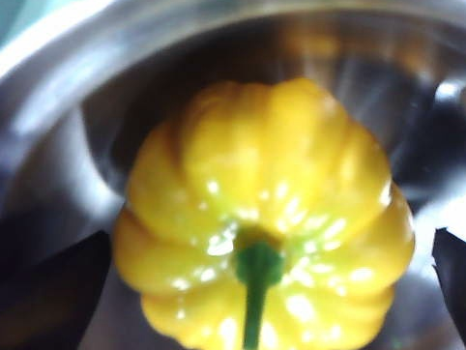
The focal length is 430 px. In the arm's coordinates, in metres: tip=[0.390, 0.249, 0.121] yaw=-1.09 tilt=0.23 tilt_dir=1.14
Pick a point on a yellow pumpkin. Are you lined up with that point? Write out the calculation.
Yellow pumpkin: pixel (263, 189)
Going straight down, the gripper lands at: (274, 244)
Error right in the image ≈ 0.000 m
Error up in the image ≈ 0.025 m
Image right, in the arm's axes = (cos(yaw), sin(yaw)) = (cos(-1.09), sin(-1.09)) = (0.462, -0.887)
Image up, in the arm's axes = (-sin(yaw), cos(yaw)) = (0.887, 0.462)
Move = error right × image right + error up × image up = 0.000 × (0.462, -0.887) + 0.025 × (0.887, 0.462) = (0.022, 0.012) m
Target = tip + move = (0.390, 0.249) + (0.022, 0.012) = (0.412, 0.261) m
Length of the move = √(0.022² + 0.012²) = 0.025 m
Lined up (within 0.02 m)? 0.025 ≥ 0.02, so no
